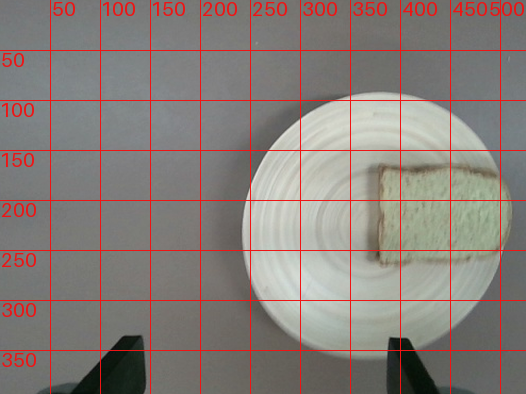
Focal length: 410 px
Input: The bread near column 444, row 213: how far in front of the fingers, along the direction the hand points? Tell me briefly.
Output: 11.9in along the approach axis.
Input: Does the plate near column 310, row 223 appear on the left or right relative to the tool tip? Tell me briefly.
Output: Right for the plate near column 310, row 223.
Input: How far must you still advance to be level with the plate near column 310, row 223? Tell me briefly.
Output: I'd say 12.5in.
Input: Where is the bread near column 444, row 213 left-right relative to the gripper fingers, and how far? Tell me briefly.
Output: 7.1in right to line up with the bread near column 444, row 213.
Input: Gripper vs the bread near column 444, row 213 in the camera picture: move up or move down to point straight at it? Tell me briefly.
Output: It's up.
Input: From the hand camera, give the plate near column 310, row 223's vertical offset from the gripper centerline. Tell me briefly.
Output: 0.6in up in the tool frame.
